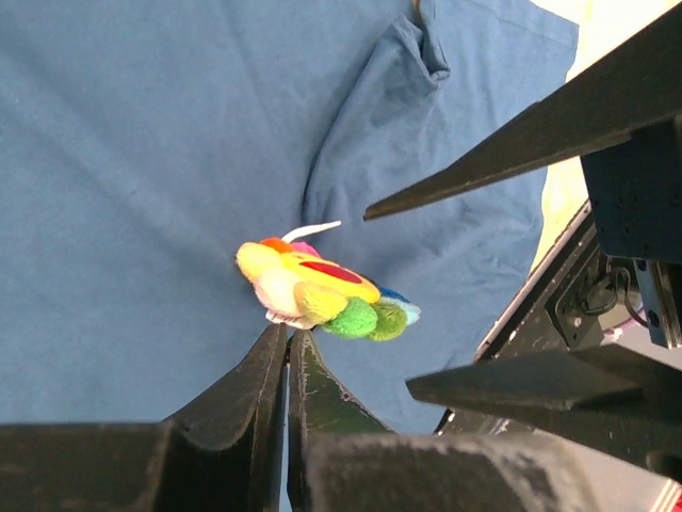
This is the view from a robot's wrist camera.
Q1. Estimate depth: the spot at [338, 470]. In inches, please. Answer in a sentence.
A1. Measured from the camera, the spot at [338, 470] is 1.2 inches away.

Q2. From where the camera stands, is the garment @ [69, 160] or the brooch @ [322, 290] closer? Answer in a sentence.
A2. Of the brooch @ [322, 290] and the garment @ [69, 160], the one nearer the lens is the brooch.

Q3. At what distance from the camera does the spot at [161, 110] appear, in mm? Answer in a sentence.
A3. The depth of the spot at [161, 110] is 206 millimetres.

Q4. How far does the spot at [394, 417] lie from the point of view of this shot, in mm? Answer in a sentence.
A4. Measured from the camera, the spot at [394, 417] is 337 millimetres away.

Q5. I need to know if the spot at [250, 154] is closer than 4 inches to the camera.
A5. no

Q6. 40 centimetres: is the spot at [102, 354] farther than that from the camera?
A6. no

